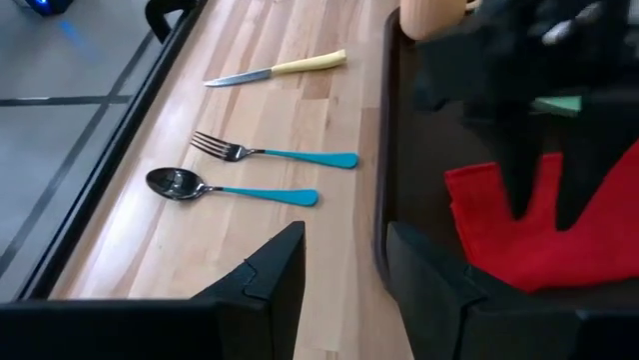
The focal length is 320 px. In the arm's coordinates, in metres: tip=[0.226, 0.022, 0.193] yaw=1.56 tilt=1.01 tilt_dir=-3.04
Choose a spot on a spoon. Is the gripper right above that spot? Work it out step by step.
Spoon: at (176, 183)
Spot straight below the gripper: (377, 348)
Error right in the image ≈ -0.209 m
Error up in the image ≈ 0.170 m
Image right, in the arm's axes = (cos(yaw), sin(yaw)) = (cos(1.56), sin(1.56)) = (0.011, 1.000)
Image up, in the arm's axes = (-sin(yaw), cos(yaw)) = (-1.000, 0.011)
Move = error right × image right + error up × image up = -0.209 × (0.011, 1.000) + 0.170 × (-1.000, 0.011) = (-0.172, -0.207) m
New position = tip + move = (0.226, 0.022) + (-0.172, -0.207) = (0.054, -0.185) m
Distance to move = √((-0.172)² + (-0.207)²) = 0.269 m
Lined up (within 0.02 m)? 0.269 ≥ 0.02, so no
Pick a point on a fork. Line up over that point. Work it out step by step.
Fork: at (230, 151)
Spot straight below the gripper: (377, 348)
Error right in the image ≈ -0.157 m
Error up in the image ≈ 0.220 m
Image right, in the arm's axes = (cos(yaw), sin(yaw)) = (cos(1.56), sin(1.56)) = (0.011, 1.000)
Image up, in the arm's axes = (-sin(yaw), cos(yaw)) = (-1.000, 0.011)
Move = error right × image right + error up × image up = -0.157 × (0.011, 1.000) + 0.220 × (-1.000, 0.011) = (-0.222, -0.155) m
New position = tip + move = (0.226, 0.022) + (-0.222, -0.155) = (0.004, -0.133) m
Distance to move = √((-0.222)² + (-0.155)²) = 0.271 m
Lined up before the move (within 0.02 m)? 0.271 ≥ 0.02, so no
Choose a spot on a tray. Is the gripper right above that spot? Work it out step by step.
Tray: at (429, 146)
Spot straight below the gripper: (377, 348)
Error right in the image ≈ 0.076 m
Error up in the image ≈ 0.194 m
Image right, in the arm's axes = (cos(yaw), sin(yaw)) = (cos(1.56), sin(1.56)) = (0.011, 1.000)
Image up, in the arm's axes = (-sin(yaw), cos(yaw)) = (-1.000, 0.011)
Move = error right × image right + error up × image up = 0.076 × (0.011, 1.000) + 0.194 × (-1.000, 0.011) = (-0.193, 0.078) m
New position = tip + move = (0.226, 0.022) + (-0.193, 0.078) = (0.033, 0.100) m
Distance to move = √((-0.193)² + 0.078²) = 0.208 m
Lined up (within 0.02 m)? 0.208 ≥ 0.02, so no
